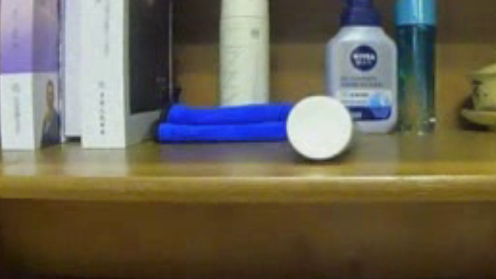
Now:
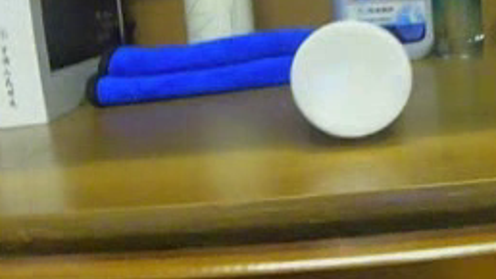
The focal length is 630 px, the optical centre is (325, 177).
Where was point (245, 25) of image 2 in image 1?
[262, 98]
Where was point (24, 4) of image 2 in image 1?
[118, 66]
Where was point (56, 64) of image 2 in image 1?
[132, 110]
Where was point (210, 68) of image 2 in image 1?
[236, 124]
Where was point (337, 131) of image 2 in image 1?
[307, 157]
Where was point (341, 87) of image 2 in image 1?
[312, 133]
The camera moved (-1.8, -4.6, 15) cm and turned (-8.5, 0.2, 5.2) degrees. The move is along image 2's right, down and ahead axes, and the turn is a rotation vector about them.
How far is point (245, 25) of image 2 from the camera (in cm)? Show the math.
Match in image 1: (262, 98)
Lens distortion: too large to triangulate
Depth by eye ≈ 38.0 cm
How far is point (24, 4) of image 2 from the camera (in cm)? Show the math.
Match in image 1: (118, 66)
Lens distortion: too large to triangulate
Depth by eye ≈ 26.6 cm
